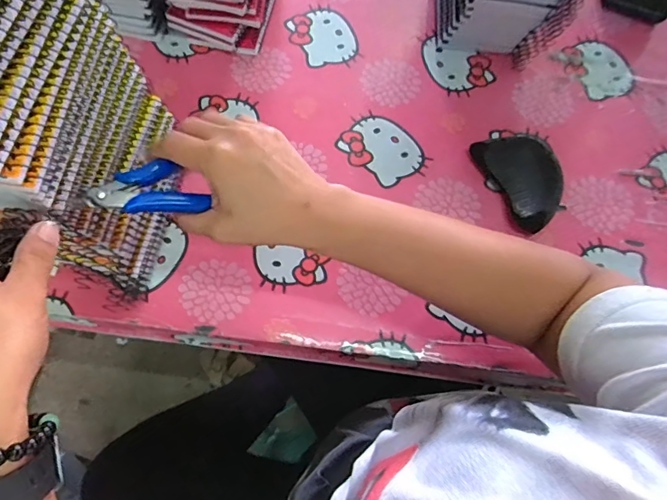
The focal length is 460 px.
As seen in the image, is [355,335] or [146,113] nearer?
[146,113]

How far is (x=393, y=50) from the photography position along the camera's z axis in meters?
0.53

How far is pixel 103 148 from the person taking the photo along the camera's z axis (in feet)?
1.01

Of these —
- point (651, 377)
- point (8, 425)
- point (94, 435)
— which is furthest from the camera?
point (94, 435)

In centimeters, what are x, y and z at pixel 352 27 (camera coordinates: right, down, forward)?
(2.1, -26.0, 53.6)

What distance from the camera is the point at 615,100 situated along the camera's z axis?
53.3 centimetres

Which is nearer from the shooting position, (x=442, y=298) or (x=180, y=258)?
(x=442, y=298)

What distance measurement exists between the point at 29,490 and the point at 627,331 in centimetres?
32.7

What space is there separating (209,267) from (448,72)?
347mm

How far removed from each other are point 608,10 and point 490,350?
1.562 ft

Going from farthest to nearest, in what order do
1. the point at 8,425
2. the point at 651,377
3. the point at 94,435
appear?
the point at 94,435
the point at 651,377
the point at 8,425

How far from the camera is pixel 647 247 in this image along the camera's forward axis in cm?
48.0

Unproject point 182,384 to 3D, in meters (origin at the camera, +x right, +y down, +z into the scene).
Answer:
(-0.398, 0.353, 1.179)

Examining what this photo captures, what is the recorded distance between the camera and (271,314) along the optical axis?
1.407 feet

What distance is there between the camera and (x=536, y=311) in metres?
0.32

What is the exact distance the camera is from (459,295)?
12.63 inches

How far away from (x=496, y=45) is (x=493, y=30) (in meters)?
0.03

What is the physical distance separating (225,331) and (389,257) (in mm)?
193

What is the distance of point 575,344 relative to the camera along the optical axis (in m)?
0.29

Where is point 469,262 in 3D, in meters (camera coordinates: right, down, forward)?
(0.091, 0.009, 0.313)

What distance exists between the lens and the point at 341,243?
303mm

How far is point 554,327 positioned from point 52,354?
126.1 cm

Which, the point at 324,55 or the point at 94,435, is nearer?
the point at 324,55
